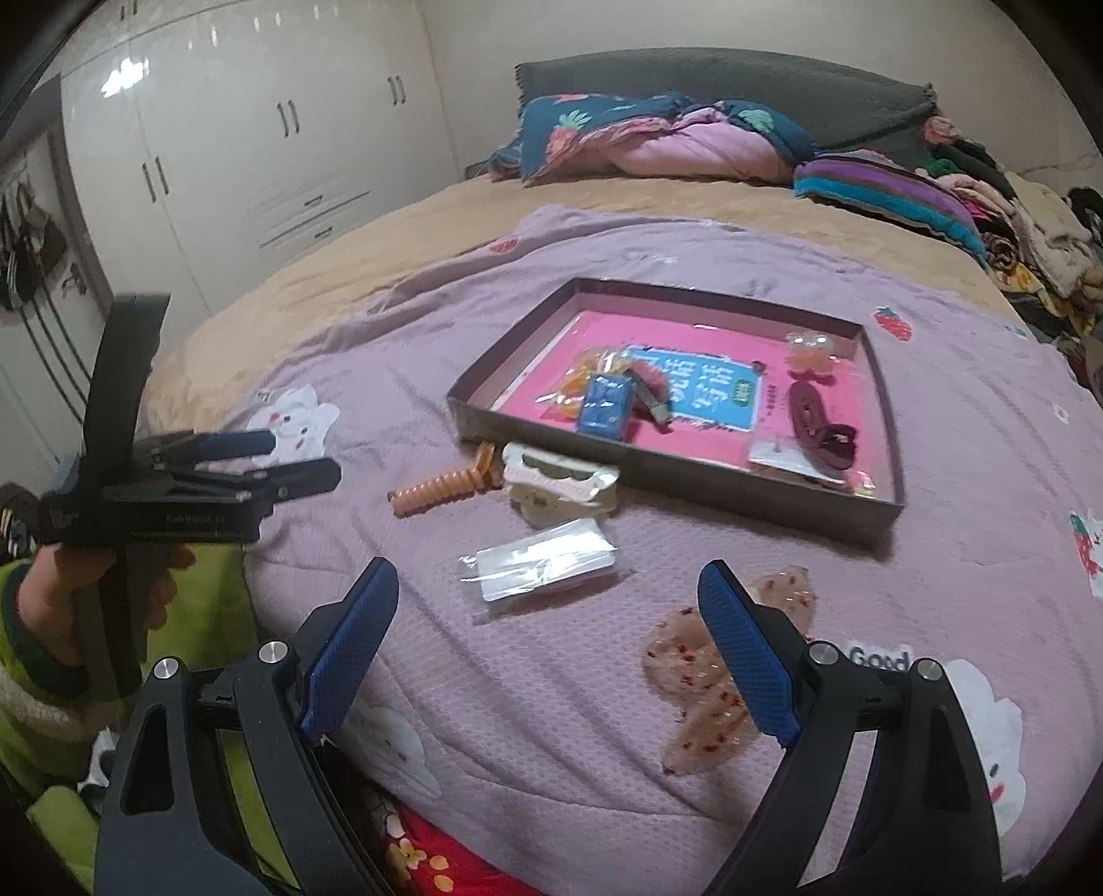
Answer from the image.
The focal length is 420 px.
1. Guess the length of the plastic packet at (569, 555).
about 8.4cm
2. Distance of the plastic packet at (569, 555) relative to the shallow box at (733, 402)?
about 17.8cm
3. I'd like the distance from the camera to the plastic packet at (569, 555).
about 21.7cm
